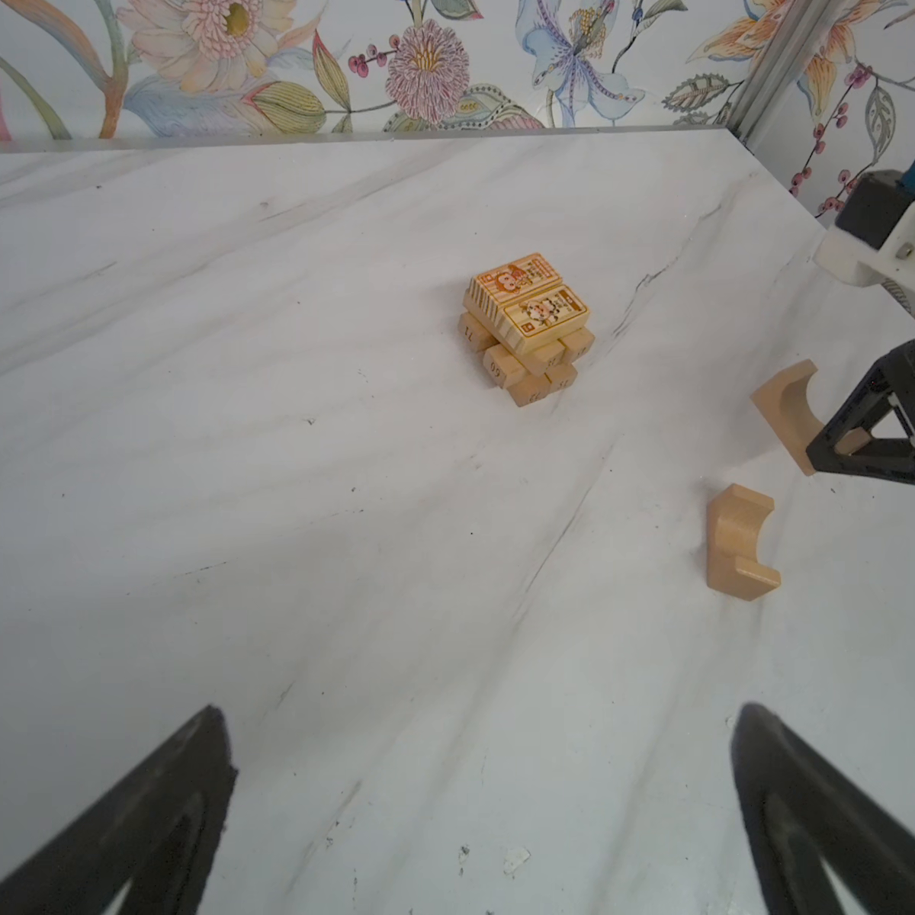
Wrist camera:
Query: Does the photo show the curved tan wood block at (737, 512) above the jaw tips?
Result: Yes
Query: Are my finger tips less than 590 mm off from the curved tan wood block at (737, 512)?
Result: Yes
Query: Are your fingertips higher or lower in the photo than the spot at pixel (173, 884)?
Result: Higher
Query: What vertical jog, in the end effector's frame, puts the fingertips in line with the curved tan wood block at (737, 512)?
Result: Down by 101 mm
